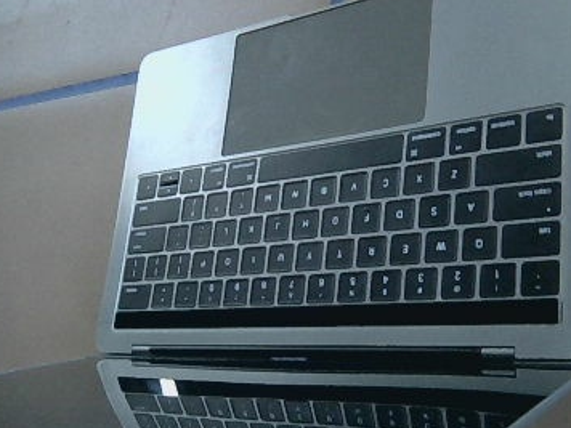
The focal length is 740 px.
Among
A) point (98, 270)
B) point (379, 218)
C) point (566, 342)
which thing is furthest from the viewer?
point (98, 270)

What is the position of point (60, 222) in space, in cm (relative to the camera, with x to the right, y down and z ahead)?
(-16.7, 0.6, 55.3)

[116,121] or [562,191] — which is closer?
[562,191]

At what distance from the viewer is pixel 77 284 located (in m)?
0.52

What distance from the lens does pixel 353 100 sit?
1.402 ft

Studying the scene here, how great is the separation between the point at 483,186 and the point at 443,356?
8.5 centimetres

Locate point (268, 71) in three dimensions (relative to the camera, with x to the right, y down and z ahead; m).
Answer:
(-0.010, -0.089, 0.473)

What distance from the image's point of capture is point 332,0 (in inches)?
18.60

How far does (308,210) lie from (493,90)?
4.56 inches

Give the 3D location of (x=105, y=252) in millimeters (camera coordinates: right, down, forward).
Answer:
(-125, 27, 514)

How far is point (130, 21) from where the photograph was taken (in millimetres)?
584

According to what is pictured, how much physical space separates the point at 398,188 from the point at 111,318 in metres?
0.21

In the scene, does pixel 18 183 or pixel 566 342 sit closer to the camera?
pixel 566 342

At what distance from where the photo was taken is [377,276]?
378 mm

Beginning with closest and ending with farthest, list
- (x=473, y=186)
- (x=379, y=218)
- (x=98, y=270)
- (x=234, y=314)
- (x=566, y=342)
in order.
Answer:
1. (x=566, y=342)
2. (x=473, y=186)
3. (x=379, y=218)
4. (x=234, y=314)
5. (x=98, y=270)

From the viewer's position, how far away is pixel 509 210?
351mm

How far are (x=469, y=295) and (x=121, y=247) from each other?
9.68 inches

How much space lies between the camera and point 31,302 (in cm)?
54.1

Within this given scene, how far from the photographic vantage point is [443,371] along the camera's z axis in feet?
1.12

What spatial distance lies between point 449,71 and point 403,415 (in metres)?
0.21

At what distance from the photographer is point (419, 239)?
37.2 centimetres

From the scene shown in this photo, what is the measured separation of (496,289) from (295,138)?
0.515ft

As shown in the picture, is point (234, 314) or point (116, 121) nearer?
point (234, 314)
